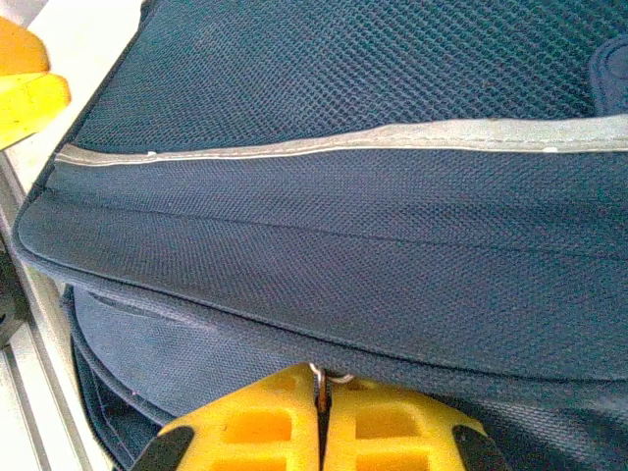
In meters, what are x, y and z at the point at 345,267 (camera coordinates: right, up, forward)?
(0.007, -0.006, 0.082)

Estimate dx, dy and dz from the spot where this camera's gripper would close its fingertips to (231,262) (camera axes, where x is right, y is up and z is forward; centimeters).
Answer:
(-2.1, 3.0, 0.1)

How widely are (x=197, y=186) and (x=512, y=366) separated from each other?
0.092m

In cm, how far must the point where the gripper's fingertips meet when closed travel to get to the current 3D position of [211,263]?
4.0

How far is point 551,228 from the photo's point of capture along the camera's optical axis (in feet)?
0.233

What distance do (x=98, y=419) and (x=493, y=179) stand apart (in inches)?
6.29

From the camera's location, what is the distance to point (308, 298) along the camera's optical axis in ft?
0.263

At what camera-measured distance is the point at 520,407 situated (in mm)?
66

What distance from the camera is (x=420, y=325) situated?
0.070 m

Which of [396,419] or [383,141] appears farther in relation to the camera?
[383,141]

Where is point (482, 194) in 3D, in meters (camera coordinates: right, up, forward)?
(0.033, 0.009, 0.076)

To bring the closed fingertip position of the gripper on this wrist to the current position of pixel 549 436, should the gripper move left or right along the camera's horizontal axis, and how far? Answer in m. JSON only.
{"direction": "right", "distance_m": 0.041}

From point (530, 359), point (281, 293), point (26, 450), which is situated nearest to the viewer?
point (530, 359)

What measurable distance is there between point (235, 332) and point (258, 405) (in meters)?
0.017

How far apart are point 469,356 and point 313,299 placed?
31 millimetres

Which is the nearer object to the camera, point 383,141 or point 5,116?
point 383,141

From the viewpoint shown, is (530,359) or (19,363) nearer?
(530,359)

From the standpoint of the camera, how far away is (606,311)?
0.063 metres

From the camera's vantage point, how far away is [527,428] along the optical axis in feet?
0.221

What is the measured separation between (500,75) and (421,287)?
0.161ft

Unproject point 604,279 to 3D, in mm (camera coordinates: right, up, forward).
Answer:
(50, -7, 66)

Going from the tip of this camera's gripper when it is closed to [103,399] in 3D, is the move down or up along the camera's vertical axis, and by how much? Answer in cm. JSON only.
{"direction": "down", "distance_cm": 2.7}

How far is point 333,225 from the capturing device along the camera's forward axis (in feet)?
0.293

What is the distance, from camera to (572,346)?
0.200 feet

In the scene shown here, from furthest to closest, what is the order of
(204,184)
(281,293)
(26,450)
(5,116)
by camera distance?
1. (26,450)
2. (5,116)
3. (204,184)
4. (281,293)

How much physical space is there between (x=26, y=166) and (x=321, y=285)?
0.413 m

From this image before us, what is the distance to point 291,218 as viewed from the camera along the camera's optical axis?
0.096 metres
